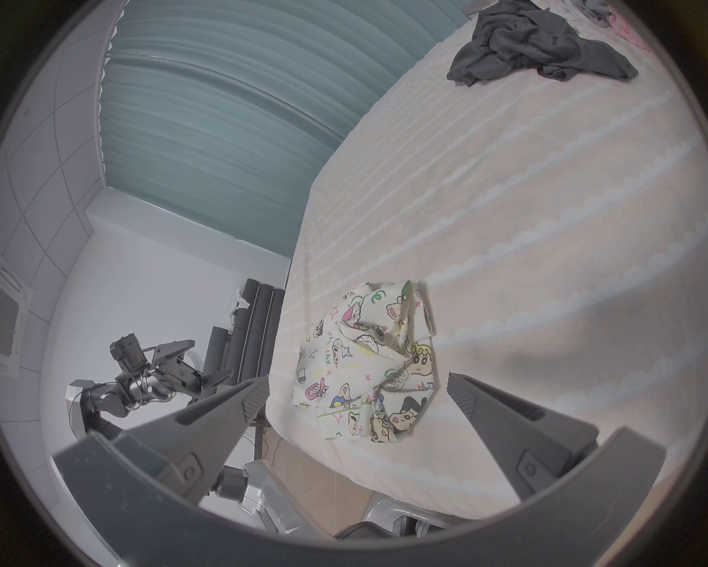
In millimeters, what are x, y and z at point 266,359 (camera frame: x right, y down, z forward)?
(-925, 797, 1821)

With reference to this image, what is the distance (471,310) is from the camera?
18.1 cm

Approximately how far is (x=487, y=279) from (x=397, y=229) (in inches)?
7.49

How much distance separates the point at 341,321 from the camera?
27.8 cm

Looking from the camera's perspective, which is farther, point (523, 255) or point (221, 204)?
point (221, 204)

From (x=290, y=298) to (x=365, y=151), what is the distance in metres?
0.63

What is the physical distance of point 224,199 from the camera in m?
1.66

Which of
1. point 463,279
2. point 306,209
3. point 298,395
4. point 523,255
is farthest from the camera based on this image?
point 306,209

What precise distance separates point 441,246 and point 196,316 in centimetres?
232.6

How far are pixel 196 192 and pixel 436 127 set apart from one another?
89.04 inches

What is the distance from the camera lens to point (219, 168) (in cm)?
136.6

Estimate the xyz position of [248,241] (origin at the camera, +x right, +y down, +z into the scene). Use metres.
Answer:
(-1.355, -0.537, 2.229)

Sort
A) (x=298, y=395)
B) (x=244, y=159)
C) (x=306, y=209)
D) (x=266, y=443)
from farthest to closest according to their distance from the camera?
(x=266, y=443), (x=244, y=159), (x=306, y=209), (x=298, y=395)

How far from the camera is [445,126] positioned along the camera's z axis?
30.2 cm

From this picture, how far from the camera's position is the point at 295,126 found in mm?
1148

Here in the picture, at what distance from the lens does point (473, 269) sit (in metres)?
0.19

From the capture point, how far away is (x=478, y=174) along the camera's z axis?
0.709ft

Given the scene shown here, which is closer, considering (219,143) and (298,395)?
(298,395)

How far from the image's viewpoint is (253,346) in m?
1.81

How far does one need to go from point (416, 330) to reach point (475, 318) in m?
0.07

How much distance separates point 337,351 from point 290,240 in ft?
7.32

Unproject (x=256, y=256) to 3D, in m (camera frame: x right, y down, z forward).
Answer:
(-1.228, -0.343, 2.244)

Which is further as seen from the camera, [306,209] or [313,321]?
[306,209]
